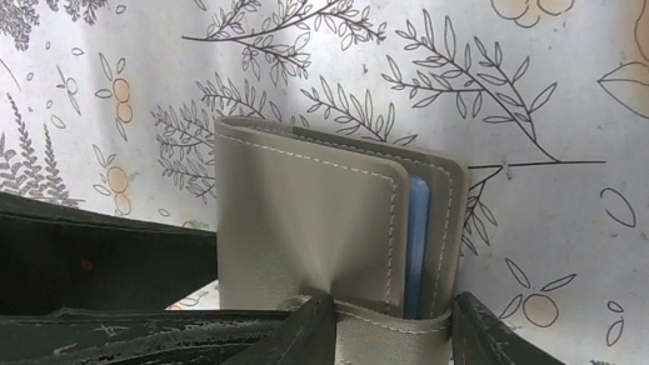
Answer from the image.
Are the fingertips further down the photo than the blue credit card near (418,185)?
yes

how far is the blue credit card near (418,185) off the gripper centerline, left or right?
right: 6 mm

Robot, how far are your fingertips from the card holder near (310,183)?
40 mm

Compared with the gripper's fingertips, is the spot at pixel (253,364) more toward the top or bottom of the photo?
bottom

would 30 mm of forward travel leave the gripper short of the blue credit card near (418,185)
no

